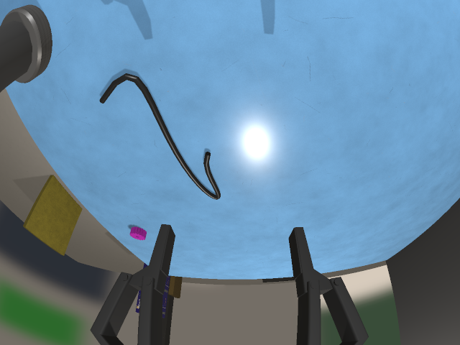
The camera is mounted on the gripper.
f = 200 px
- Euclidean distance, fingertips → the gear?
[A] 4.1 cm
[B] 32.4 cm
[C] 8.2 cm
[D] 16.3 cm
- B
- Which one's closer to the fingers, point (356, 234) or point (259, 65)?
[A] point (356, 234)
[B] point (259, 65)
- B
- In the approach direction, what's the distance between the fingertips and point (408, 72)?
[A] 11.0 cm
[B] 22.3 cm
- A
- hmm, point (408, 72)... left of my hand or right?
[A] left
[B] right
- B
